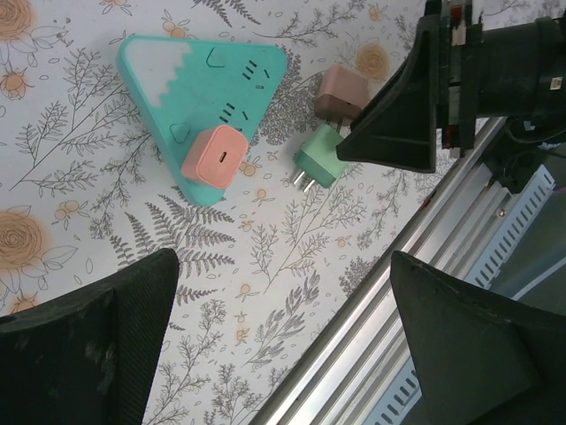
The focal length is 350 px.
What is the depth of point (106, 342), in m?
0.09
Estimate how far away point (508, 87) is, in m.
0.21
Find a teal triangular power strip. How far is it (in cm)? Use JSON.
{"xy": [189, 86], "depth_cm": 26.4}
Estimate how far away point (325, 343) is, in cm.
34.7
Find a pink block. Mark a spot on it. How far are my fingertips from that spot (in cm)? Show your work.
Where the fingertips would meet: at (282, 257), depth ≈ 14.9 cm
Pink block: at (218, 150), depth ≈ 23.6 cm
Forward = object depth - fingertip depth = 23.6 - 14.9 = 8.7 cm
Right of the fingertips ≈ -4.3 cm
Down from the fingertips ≈ -6.2 cm
Distance = √(forward² + right² + down²) = √(8.7² + (-4.3)² + (-6.2)²) = 11.5 cm
